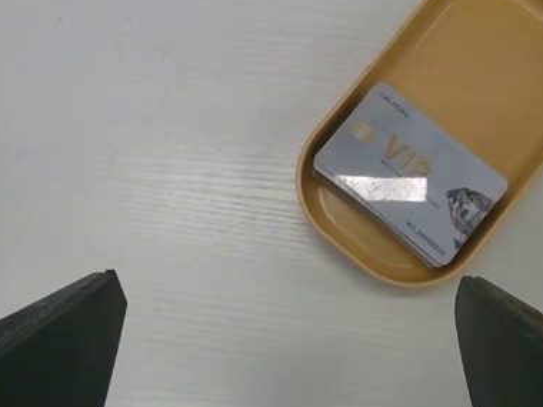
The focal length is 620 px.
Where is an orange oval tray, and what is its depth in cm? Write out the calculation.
Pixel: (540, 10)
Endpoints: (384, 49), (535, 174)
Size in pixels = √((535 - 384)² + (174 - 49)²) = 196 px
True size ≈ 10.7 cm
Distance = focal length · true size / size in pixels = 620 · 10.7 / 196 = 33.8 cm
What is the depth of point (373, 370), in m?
0.340
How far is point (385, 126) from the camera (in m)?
0.318
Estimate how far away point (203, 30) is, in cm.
35.9
